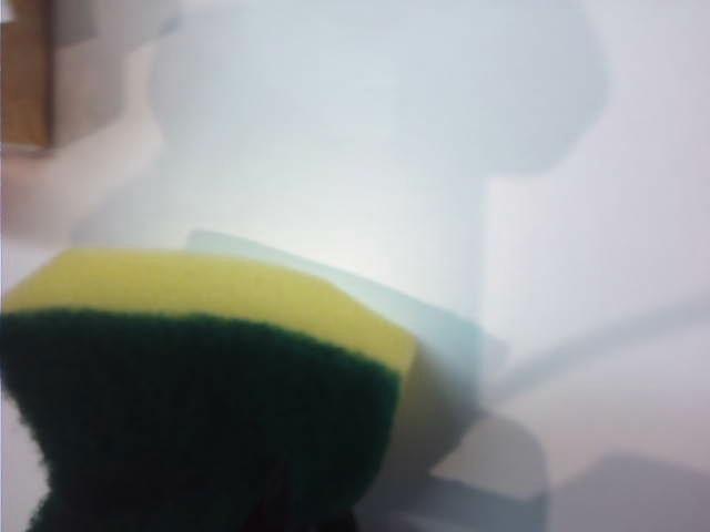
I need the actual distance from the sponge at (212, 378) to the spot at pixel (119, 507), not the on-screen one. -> 0.03m
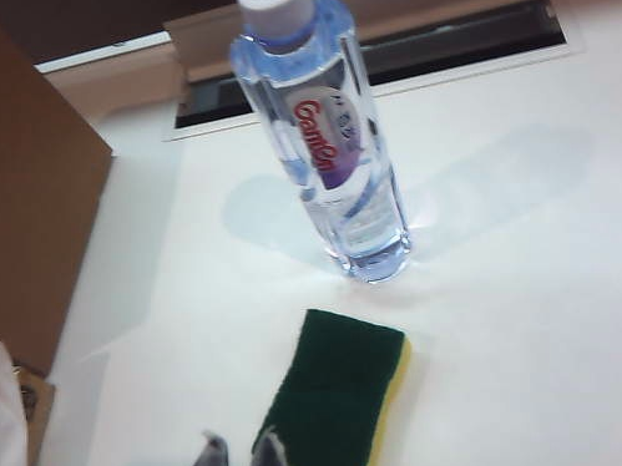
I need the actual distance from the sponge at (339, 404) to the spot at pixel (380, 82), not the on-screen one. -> 0.31m
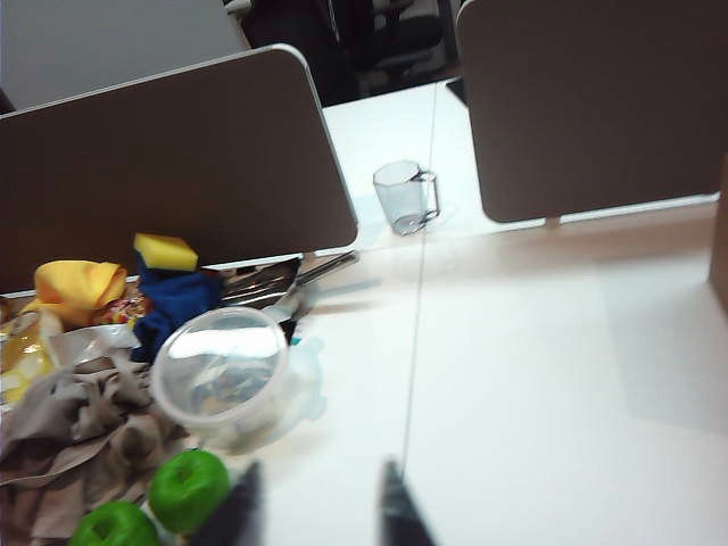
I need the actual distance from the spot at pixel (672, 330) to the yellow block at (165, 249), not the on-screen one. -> 0.72m
